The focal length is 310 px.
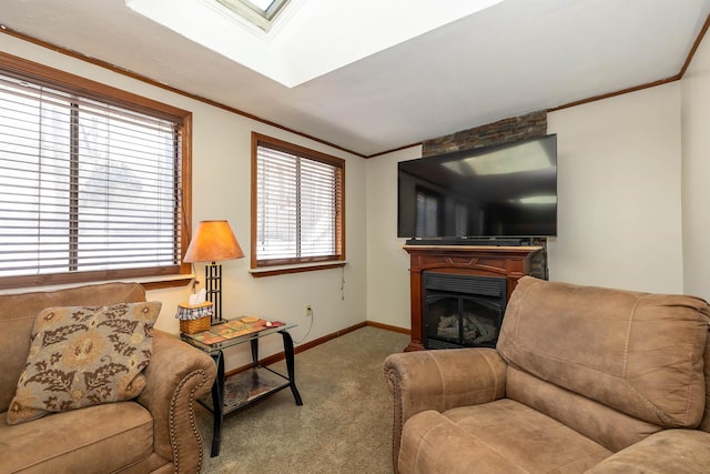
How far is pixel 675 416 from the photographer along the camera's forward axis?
0.99 metres

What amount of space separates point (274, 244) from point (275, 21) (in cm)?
185

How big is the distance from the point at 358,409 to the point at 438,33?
2401mm

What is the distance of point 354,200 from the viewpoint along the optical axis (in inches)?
158

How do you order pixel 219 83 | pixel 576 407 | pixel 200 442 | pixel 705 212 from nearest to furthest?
pixel 576 407 < pixel 200 442 < pixel 705 212 < pixel 219 83

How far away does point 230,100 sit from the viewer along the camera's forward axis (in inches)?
99.0

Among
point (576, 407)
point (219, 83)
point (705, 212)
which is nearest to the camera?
point (576, 407)

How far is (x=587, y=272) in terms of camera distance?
103 inches

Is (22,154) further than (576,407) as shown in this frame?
Yes

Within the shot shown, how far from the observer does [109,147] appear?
81.0 inches

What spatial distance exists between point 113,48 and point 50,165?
0.79 meters

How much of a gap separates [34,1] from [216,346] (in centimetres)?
195

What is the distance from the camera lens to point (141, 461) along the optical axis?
4.21 ft

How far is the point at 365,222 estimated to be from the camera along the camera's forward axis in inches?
165

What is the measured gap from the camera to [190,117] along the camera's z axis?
2400 mm

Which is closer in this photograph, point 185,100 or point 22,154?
point 22,154

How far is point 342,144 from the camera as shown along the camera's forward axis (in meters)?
3.71

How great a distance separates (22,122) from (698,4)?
3630mm

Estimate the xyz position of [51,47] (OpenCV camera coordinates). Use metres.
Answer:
(-1.76, -1.10, 1.80)

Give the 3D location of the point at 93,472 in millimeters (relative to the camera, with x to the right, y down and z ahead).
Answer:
(-966, 870, 1147)

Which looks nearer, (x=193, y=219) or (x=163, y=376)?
(x=163, y=376)

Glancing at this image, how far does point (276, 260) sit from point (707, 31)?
3.33m

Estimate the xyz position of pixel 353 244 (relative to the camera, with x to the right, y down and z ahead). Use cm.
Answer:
(-2, 10, 398)
